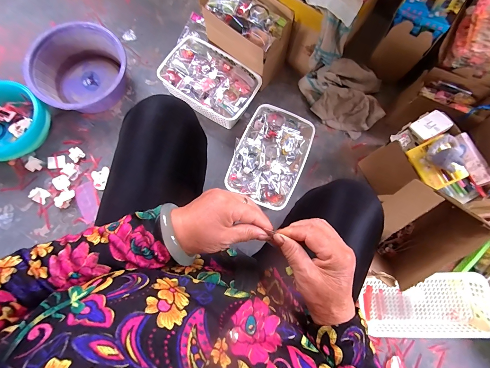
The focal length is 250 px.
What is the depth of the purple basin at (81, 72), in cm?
80.1
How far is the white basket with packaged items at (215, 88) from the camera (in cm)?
82.5
